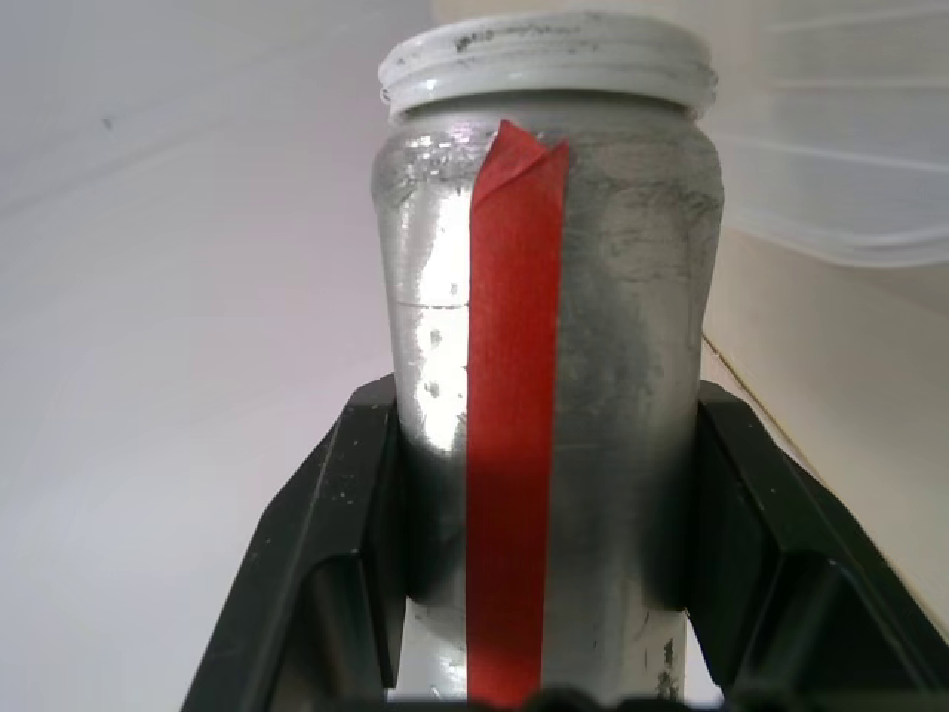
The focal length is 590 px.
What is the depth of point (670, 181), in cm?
6.1
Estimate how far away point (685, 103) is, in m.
0.065
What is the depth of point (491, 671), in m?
0.070
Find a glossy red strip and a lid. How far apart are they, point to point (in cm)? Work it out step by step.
Glossy red strip: pixel (522, 178), depth: about 5.9 cm
Lid: pixel (617, 52), depth: about 5.9 cm
Offset in the image plane: about 1.6 cm
Depth offset = 5.9 - 5.9 = 0.0 cm
Distance = sqrt(offset in the image plane^2 + depth offset^2) = sqrt(1.6^2 + 0.0^2) = 1.6 cm
